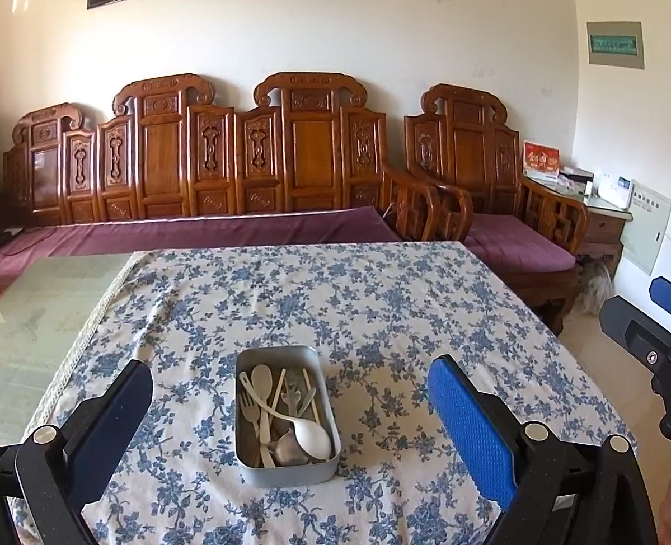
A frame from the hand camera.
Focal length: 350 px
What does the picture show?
A grey metal tin of utensils sits on a table with a blue floral cloth, between open robot grippers, with carved wooden seats behind.
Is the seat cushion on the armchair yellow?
No, it's purple.
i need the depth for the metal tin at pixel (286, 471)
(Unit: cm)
33.7
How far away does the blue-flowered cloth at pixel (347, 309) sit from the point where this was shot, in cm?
70.5
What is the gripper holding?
Nothing; the grippers are empty.
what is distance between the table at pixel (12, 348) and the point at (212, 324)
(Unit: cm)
46.1
